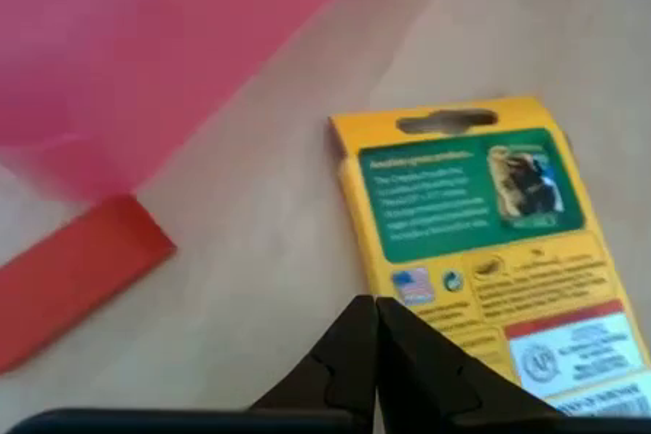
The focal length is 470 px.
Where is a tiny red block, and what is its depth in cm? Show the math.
Location: (54, 303)
Opposite edges: (30, 249), (78, 322)
Size in the image = sqrt((78 - 30)^2 + (322 - 249)^2) = 87 px
Actual size ≈ 2.1 cm
Distance = focal length * actual size / size in the image = 470 * 2.1 / 87 = 11.3 cm
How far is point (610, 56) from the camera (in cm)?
17.7
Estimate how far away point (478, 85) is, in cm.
16.0
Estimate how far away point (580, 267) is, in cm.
13.3
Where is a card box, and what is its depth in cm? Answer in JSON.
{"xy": [484, 245], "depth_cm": 12.9}
